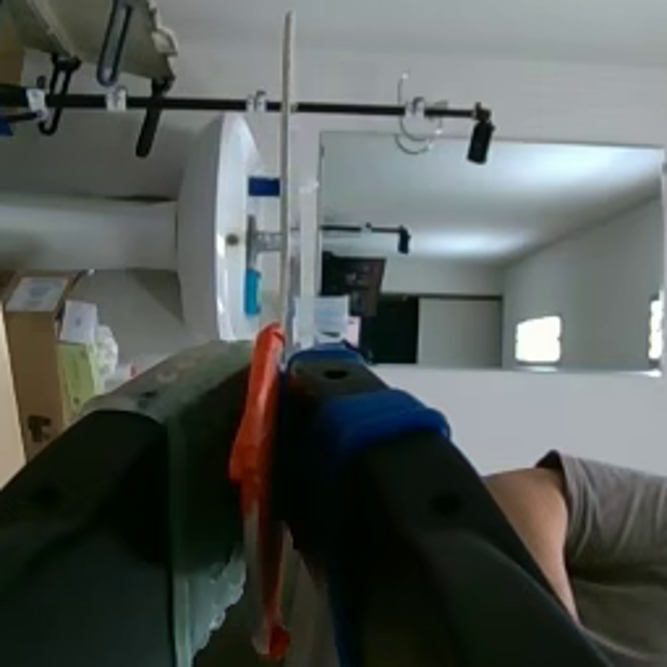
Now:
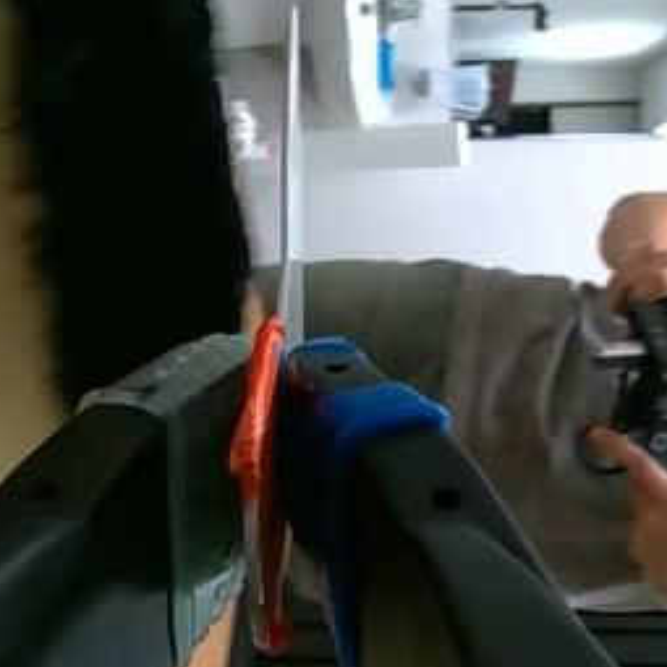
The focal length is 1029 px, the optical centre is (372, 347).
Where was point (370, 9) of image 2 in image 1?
[238, 239]
